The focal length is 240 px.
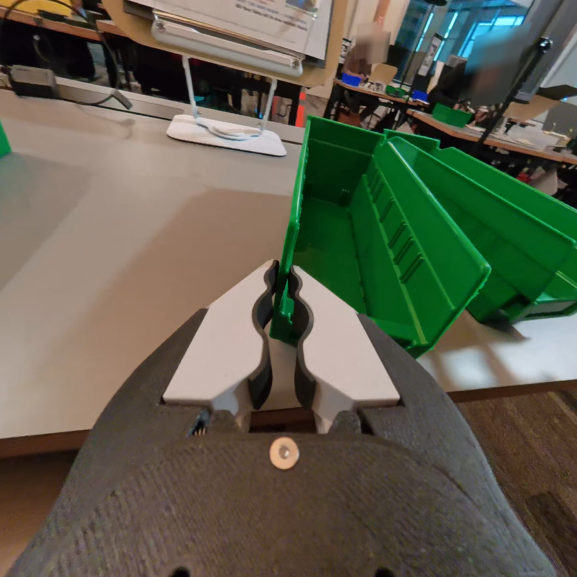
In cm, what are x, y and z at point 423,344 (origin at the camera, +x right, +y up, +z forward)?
(8.1, -3.4, 14.5)

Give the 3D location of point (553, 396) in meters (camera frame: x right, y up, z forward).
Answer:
(1.226, -0.501, 1.119)

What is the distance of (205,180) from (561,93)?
2910mm

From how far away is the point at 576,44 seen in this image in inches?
185.06

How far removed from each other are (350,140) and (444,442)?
35.0 cm

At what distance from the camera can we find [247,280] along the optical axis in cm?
11.4

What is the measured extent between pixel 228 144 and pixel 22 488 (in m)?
0.51

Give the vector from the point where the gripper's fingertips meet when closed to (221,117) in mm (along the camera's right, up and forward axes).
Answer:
(-167, 413, 451)

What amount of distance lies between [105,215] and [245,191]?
17.5 cm

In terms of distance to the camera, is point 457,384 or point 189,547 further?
point 457,384

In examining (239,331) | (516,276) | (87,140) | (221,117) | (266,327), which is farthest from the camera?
(221,117)

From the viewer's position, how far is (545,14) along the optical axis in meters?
0.83

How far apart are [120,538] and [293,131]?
76.7 cm

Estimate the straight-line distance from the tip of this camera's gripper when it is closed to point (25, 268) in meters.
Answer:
0.20

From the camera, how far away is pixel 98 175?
0.977 feet

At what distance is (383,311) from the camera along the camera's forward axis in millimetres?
196

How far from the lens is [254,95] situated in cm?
444.7

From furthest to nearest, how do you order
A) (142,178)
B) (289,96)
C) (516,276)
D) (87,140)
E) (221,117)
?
(289,96)
(221,117)
(87,140)
(142,178)
(516,276)

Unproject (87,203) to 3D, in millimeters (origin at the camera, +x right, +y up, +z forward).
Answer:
(-212, 90, 256)

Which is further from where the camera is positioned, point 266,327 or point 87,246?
point 87,246

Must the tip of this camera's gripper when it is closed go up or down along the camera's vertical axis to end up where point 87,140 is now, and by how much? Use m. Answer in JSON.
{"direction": "up", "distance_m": 0.204}

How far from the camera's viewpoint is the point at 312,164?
0.34 metres

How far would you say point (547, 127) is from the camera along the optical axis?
255.6cm

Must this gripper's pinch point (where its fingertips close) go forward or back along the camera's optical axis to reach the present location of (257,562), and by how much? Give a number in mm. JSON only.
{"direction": "back", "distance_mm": 115}

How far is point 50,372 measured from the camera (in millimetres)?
141

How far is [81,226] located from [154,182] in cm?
11.8

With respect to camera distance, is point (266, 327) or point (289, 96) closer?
point (266, 327)
